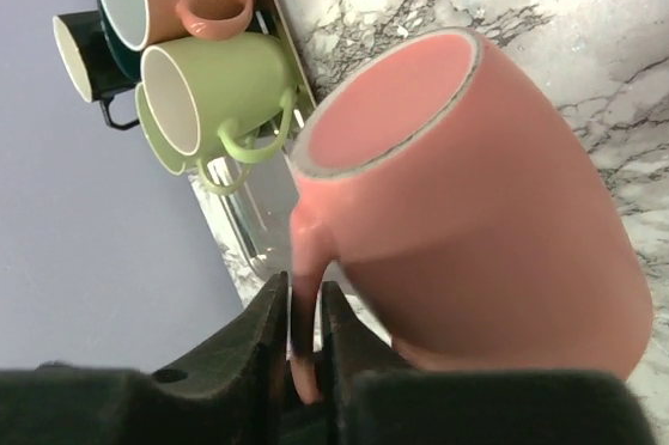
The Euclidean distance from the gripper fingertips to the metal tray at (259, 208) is 0.404 m.
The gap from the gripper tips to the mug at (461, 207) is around 0.064 m.
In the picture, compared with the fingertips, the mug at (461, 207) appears higher.
